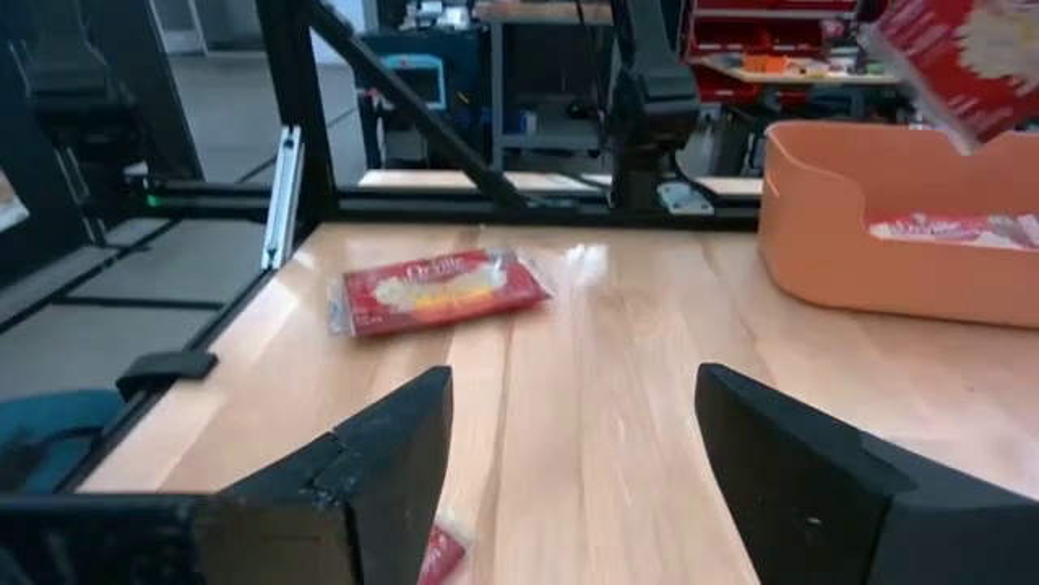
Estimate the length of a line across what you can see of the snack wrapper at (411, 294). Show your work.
True size ≈ 17.2 cm
Opposite edges: (331, 309), (536, 273)
Size in pixels = sqrt((536 - 331)^2 + (309 - 273)^2) = 208 px
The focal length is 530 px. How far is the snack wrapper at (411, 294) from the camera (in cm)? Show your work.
Depth = focal length * true size / size in pixels = 530 * 17.2 / 208 = 43.8 cm
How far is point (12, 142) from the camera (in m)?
1.959
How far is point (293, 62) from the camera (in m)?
0.500
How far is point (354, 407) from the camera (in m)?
0.336
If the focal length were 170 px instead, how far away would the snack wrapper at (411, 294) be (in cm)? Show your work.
Depth = focal length * true size / size in pixels = 170 * 17.2 / 208 = 14.1 cm
